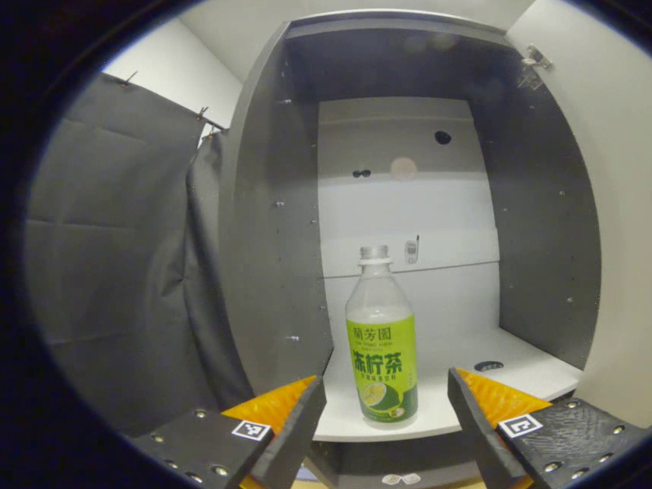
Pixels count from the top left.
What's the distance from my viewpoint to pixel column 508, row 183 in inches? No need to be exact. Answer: 14 inches
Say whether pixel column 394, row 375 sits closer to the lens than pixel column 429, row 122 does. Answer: yes
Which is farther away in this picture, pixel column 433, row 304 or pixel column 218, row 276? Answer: pixel column 218, row 276
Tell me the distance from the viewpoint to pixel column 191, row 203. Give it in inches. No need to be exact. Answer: 37 inches
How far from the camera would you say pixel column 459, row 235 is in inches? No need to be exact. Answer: 17 inches
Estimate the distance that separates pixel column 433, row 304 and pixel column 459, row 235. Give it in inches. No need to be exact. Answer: 7 inches
